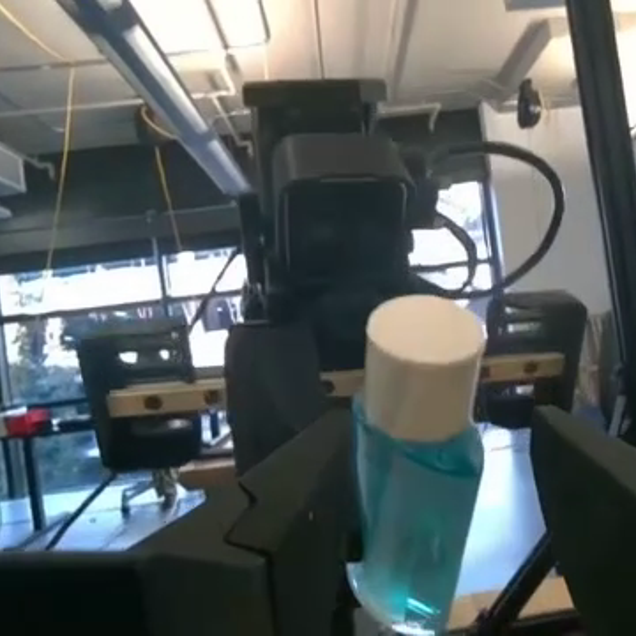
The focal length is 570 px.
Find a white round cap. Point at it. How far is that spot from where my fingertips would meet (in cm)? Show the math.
Where the fingertips would meet: pixel (449, 423), depth ≈ 11.0 cm
White round cap: pixel (424, 333), depth ≈ 11.0 cm
Ahead = object depth - fingertip depth = 11.0 - 11.0 = 0.0 cm
Right of the fingertips ≈ -0.5 cm
Down from the fingertips ≈ -1.7 cm
Total distance = √(ahead² + right² + down²) = √(0.0² + (-0.5)² + (-1.7)²) = 1.8 cm
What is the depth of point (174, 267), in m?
4.525
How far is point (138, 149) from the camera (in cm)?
453.0
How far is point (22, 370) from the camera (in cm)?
445.3
